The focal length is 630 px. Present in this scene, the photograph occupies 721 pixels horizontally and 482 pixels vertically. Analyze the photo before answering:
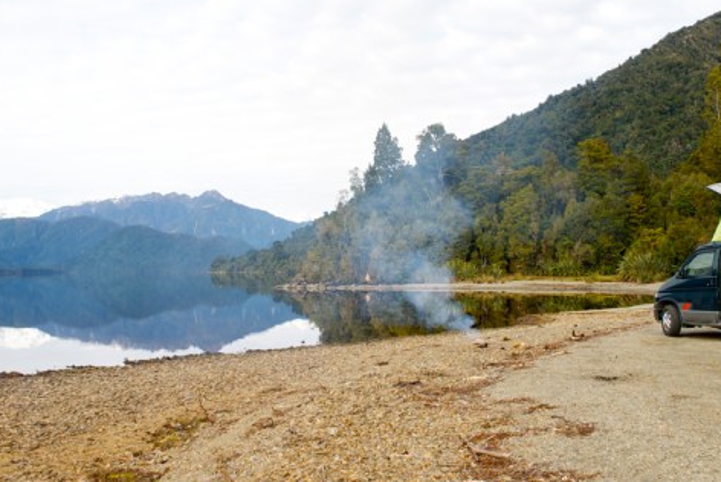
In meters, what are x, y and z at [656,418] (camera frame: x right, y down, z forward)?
(4.13, 2.47, 8.93)

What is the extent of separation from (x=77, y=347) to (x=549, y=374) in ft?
119

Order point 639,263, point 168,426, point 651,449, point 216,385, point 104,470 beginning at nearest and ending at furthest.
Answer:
point 651,449 → point 104,470 → point 168,426 → point 216,385 → point 639,263

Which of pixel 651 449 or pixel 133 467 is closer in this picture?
pixel 651 449

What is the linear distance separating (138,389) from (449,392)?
1163cm

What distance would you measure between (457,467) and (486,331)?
2279 cm

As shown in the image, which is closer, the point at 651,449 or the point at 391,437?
the point at 651,449

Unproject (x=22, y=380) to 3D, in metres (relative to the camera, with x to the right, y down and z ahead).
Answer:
(-13.34, 5.48, 24.99)

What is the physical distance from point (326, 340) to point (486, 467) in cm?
3033

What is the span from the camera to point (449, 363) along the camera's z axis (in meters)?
17.3

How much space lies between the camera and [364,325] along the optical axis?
43799 millimetres

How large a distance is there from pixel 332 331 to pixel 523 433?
34.3m

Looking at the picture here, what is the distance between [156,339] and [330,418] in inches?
1459

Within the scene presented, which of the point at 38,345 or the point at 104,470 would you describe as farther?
the point at 38,345

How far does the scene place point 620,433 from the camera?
327 inches

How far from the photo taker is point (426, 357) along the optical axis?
765 inches

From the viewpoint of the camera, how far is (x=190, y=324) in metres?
57.3

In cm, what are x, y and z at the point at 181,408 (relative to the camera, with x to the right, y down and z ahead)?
(-462, 428, 1637)

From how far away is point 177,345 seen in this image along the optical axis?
40.9 meters

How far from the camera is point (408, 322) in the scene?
42067 mm

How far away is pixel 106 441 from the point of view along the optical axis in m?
13.2

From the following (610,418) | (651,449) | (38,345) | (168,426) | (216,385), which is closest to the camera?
(651,449)

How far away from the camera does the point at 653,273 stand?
6119 cm
